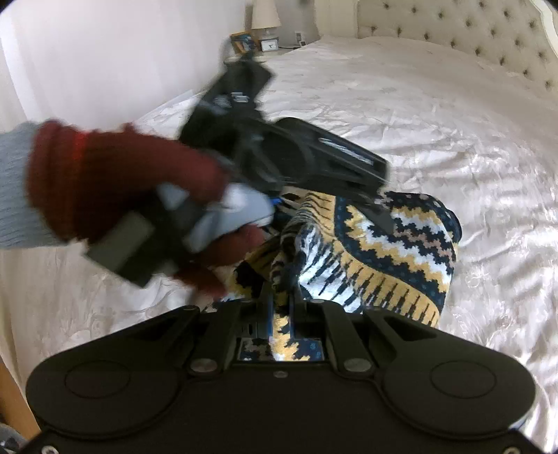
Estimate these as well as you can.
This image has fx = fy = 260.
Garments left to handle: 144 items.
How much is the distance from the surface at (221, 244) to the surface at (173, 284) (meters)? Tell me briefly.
Around 0.169 m.
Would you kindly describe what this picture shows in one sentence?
A blurred black device held by a hand in a dark red glove or sleeve reaches toward a crumpled navy, tan and white striped cloth on a white bed, with black gripper parts in the foreground.
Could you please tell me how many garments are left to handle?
There are 144 items left to handle.
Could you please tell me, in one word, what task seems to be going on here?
Folding
